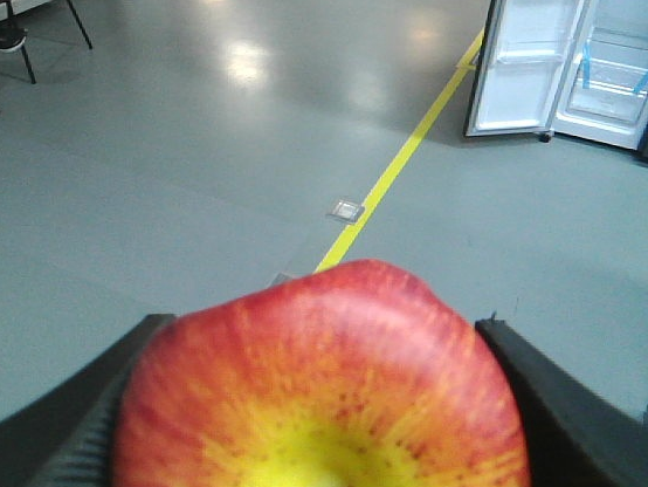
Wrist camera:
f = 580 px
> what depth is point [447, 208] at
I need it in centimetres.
209
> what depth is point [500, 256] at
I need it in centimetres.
191
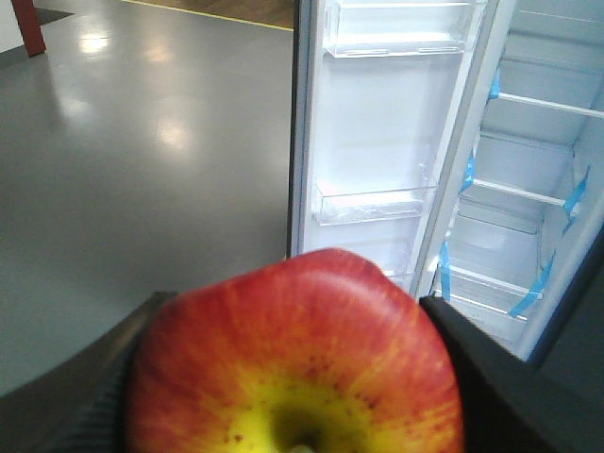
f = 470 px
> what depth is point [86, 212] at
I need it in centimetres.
211
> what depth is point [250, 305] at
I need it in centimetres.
9
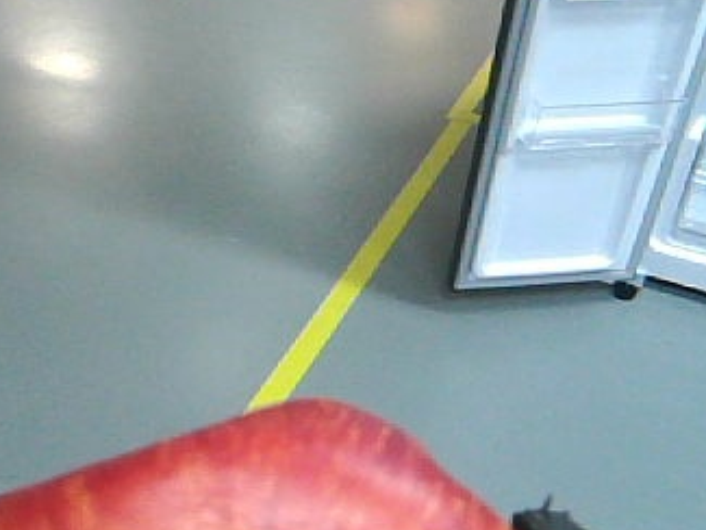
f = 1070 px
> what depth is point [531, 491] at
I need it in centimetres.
175
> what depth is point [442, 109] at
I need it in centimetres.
282
